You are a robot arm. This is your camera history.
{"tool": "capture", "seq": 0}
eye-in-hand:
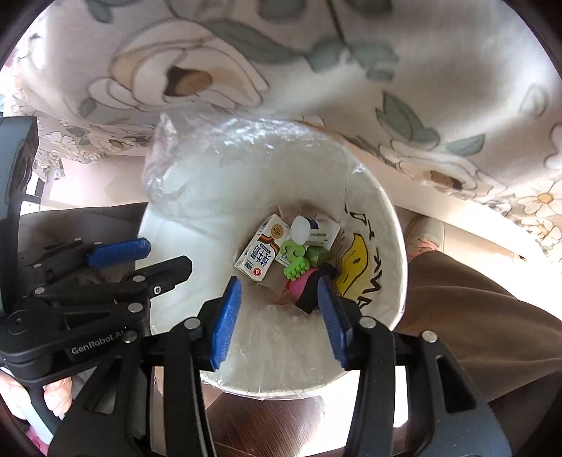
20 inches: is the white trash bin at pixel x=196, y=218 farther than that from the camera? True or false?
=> false
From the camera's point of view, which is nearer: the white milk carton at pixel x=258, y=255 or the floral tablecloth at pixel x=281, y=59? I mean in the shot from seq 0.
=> the floral tablecloth
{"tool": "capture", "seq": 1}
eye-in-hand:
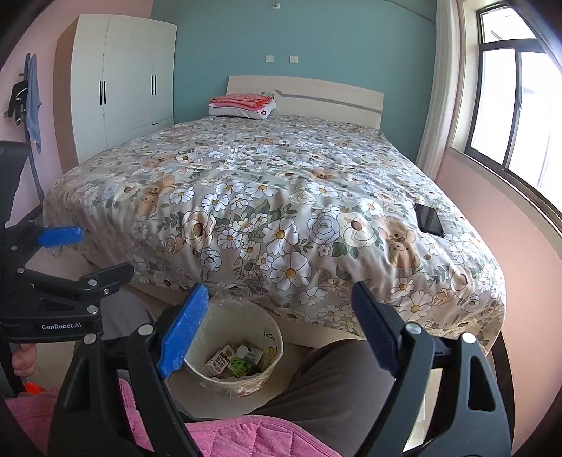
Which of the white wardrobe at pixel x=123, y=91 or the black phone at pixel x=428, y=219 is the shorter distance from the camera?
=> the black phone
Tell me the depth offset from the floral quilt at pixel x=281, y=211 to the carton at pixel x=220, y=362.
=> 5.5 inches
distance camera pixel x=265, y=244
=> 15.8 inches
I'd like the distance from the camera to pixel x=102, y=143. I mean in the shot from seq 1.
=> 59.2 inches
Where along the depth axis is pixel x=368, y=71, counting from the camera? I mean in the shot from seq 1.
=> 66.8 inches
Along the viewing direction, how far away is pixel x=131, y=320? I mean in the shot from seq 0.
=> 2.5 inches
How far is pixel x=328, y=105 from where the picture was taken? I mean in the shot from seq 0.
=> 3.1 inches
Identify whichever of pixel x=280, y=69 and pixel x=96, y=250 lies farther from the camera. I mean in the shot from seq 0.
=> pixel x=96, y=250
